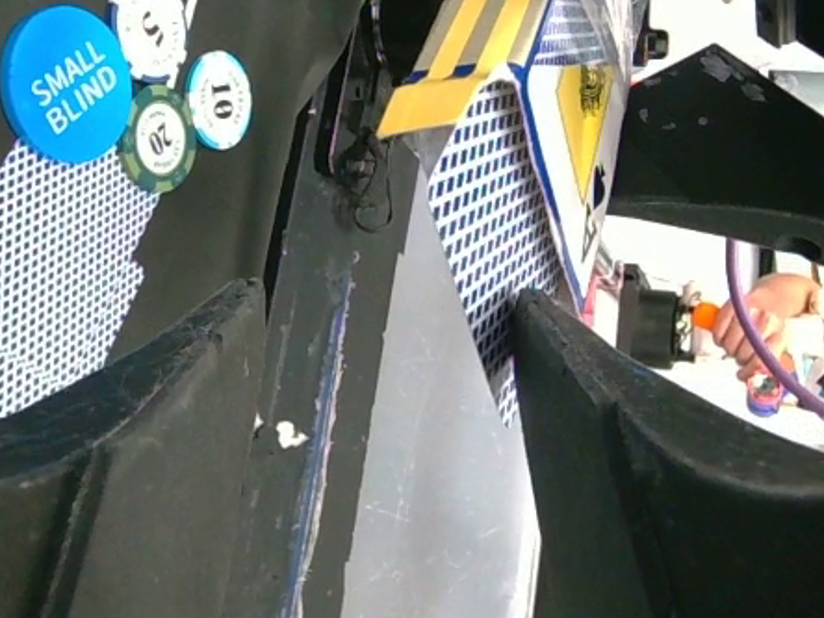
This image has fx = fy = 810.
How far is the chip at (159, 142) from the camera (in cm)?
31.4
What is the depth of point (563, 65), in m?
0.15
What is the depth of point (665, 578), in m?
0.06
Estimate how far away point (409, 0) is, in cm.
43.6
